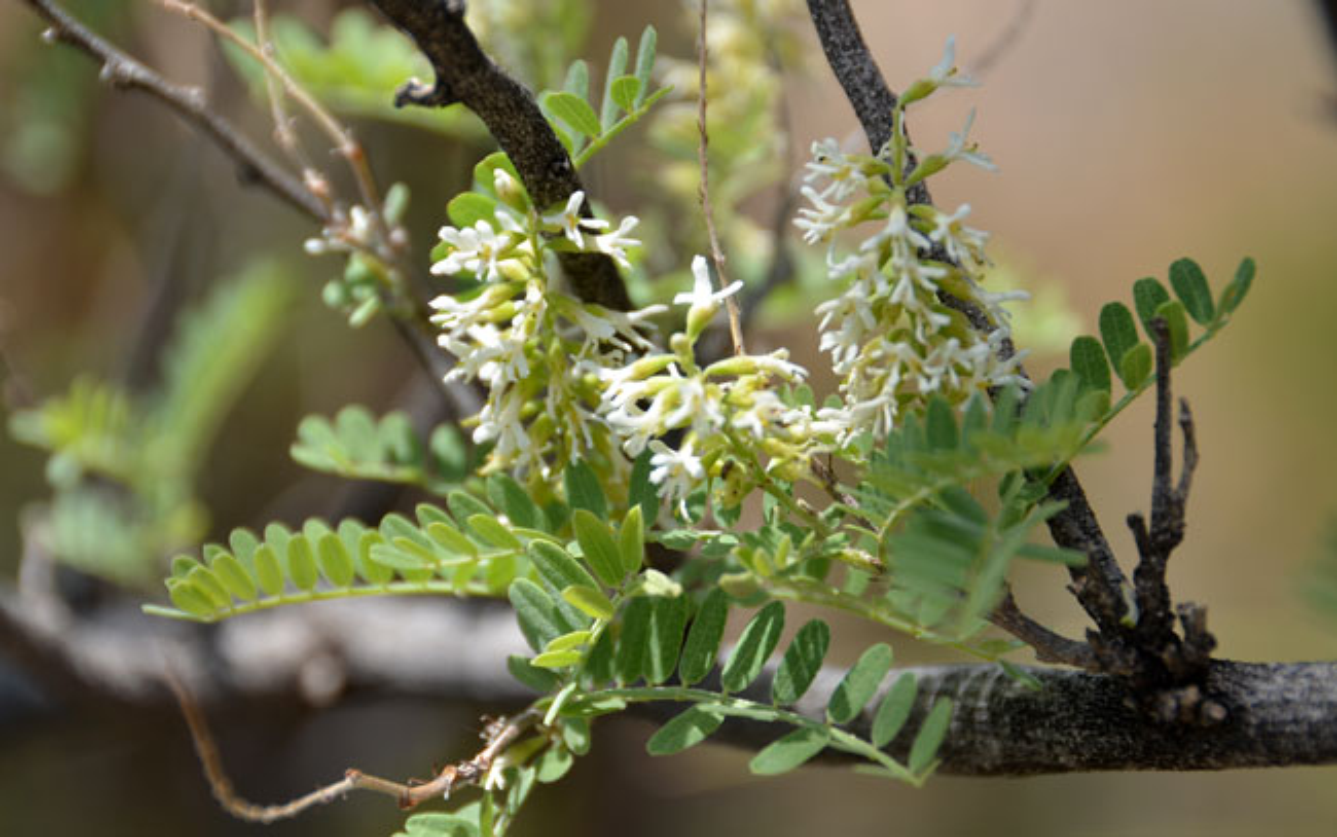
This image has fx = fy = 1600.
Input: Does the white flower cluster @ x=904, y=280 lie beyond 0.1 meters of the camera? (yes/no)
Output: Yes.
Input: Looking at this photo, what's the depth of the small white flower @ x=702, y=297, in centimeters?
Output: Close to 19.5 centimeters.
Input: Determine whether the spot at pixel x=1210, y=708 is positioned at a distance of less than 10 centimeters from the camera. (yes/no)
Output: No.
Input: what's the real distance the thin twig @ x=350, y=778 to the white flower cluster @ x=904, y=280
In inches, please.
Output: Roughly 3.8 inches.
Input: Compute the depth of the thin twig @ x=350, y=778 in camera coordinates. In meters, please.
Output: The camera is 0.209 meters from the thin twig @ x=350, y=778.
